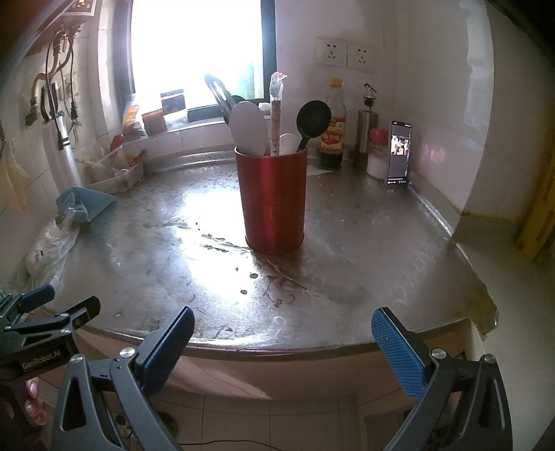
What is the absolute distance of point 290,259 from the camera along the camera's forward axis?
293 millimetres

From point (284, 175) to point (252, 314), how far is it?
15.7 centimetres

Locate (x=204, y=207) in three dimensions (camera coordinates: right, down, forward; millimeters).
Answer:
(-149, -71, 405)

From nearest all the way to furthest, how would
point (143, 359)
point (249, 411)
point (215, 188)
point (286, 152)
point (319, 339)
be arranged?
point (143, 359), point (319, 339), point (286, 152), point (215, 188), point (249, 411)

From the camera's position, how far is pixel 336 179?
0.486 metres

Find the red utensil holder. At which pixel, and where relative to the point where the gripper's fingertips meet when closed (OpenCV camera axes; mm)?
(274, 201), offset (-8, -85, 120)

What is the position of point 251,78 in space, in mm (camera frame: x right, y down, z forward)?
(-119, -674, 689)

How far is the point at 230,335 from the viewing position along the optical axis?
20.9 cm

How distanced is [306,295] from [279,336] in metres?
0.061

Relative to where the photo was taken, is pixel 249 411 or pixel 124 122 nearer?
pixel 124 122

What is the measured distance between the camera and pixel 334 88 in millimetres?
426

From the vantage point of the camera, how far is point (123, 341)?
0.649ft

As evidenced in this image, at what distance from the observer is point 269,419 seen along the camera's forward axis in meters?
0.676

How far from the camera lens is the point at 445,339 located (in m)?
0.201

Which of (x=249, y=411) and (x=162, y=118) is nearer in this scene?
(x=162, y=118)

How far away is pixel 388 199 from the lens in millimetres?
419

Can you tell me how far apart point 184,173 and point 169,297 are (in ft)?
1.414

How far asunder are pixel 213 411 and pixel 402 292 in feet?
3.013
